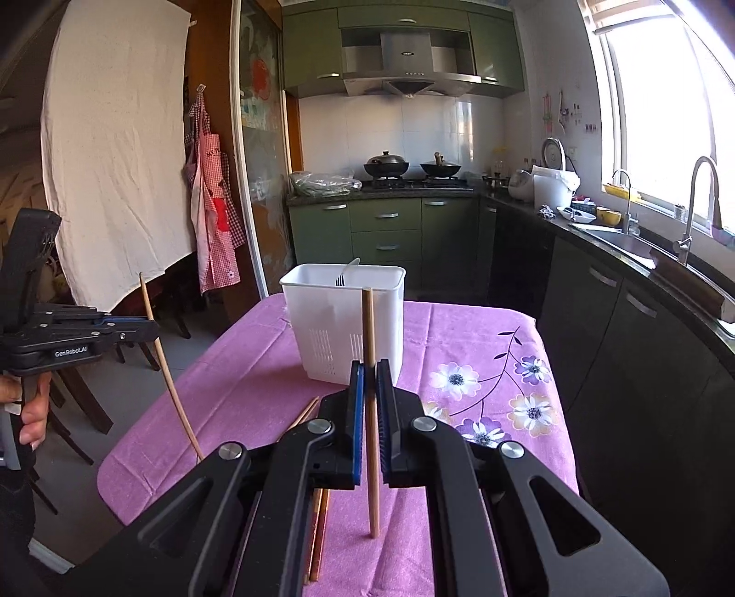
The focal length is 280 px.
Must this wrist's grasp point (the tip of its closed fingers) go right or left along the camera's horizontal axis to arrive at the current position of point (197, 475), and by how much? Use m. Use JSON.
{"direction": "left", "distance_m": 0.044}

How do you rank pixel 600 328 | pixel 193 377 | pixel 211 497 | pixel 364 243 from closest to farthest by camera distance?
pixel 211 497
pixel 193 377
pixel 600 328
pixel 364 243

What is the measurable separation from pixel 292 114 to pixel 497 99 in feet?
5.632

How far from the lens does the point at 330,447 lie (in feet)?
0.241

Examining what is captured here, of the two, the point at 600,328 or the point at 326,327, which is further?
the point at 600,328

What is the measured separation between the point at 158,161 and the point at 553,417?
149.3 cm

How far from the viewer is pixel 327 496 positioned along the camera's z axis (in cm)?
23.8

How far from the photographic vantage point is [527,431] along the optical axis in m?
0.279

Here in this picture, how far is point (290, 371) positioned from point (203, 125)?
131.9 centimetres

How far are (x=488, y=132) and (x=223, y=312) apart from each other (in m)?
2.656

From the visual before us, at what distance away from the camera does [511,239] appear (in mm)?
1307

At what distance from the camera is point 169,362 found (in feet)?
5.038

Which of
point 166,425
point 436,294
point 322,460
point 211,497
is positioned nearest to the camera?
point 211,497

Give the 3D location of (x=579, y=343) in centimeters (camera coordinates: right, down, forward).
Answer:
(75.3, 14.3, 77.9)

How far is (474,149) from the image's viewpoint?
1998mm

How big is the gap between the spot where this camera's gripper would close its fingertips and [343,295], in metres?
0.184

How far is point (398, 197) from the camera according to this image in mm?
1715

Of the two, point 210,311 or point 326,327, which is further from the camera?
point 210,311

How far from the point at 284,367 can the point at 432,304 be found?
31.6 centimetres

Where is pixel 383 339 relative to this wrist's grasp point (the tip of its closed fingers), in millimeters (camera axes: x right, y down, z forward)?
(20, 5, 193)

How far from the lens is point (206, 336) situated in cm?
179.1

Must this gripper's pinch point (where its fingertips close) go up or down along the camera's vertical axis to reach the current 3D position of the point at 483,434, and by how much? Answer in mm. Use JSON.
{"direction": "down", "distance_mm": 120}

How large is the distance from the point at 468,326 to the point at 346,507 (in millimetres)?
371

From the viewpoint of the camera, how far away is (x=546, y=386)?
0.333m

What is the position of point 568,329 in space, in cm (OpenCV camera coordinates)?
(75.8, 10.0, 85.7)

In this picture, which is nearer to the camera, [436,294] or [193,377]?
[193,377]

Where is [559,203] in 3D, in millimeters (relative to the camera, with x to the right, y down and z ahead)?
(923, -475, 1054)
